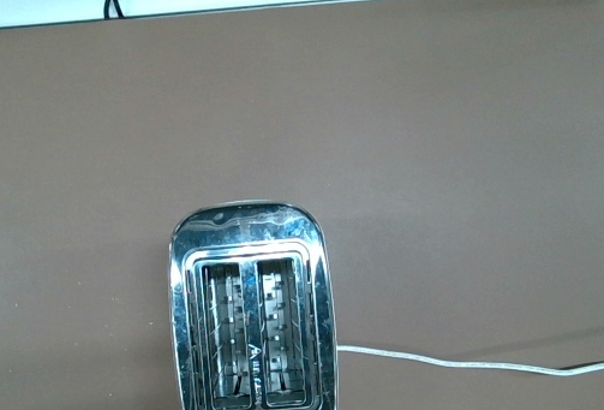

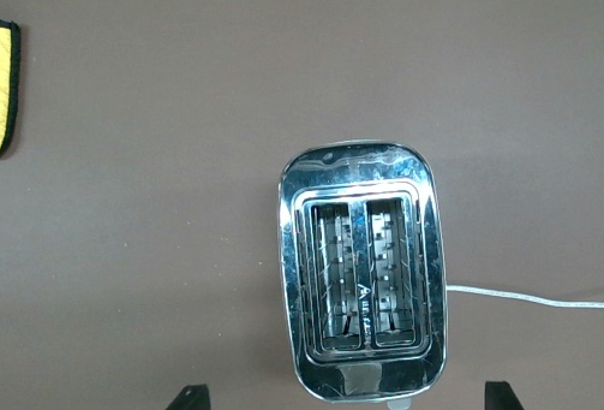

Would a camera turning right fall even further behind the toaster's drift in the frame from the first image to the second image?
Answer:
no
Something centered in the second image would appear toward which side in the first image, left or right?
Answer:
left
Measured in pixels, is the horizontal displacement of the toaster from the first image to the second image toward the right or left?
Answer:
right
